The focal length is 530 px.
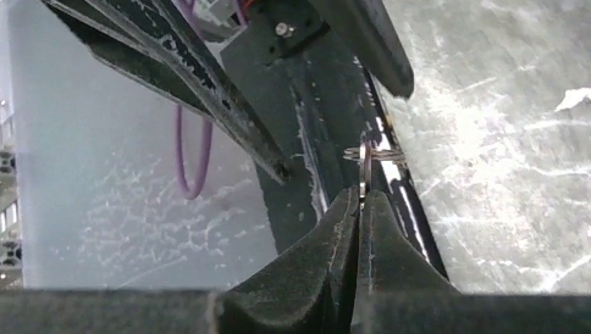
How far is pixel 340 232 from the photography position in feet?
0.360

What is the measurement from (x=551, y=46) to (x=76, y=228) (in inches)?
20.25

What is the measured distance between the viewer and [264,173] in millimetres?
428

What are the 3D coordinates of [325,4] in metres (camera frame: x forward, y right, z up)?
(0.148, 0.009, 0.046)

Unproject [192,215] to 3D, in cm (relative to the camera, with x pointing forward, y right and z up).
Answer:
(48.4, -8.7, -4.1)

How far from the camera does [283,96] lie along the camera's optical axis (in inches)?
16.69

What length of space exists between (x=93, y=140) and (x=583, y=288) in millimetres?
513

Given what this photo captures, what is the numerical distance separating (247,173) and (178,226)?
0.308ft

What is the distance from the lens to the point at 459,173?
32.0 centimetres

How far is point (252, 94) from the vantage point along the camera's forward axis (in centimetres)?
44.8

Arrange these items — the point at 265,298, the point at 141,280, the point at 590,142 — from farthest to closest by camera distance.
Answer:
the point at 141,280
the point at 590,142
the point at 265,298

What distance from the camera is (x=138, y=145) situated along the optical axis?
21.77 inches

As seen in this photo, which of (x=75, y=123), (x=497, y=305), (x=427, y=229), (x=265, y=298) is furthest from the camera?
(x=75, y=123)

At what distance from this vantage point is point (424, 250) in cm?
33.2

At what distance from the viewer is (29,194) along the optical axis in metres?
0.691

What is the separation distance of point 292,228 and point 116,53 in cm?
25.9

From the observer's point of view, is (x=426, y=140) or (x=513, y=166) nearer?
(x=513, y=166)

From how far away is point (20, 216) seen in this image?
69.8 centimetres

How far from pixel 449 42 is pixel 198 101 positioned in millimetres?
233

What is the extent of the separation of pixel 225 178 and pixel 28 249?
338 mm

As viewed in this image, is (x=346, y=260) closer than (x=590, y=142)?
Yes

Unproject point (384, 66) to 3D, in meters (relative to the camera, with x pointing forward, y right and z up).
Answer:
(0.138, 0.024, 0.027)

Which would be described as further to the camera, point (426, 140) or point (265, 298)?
point (426, 140)
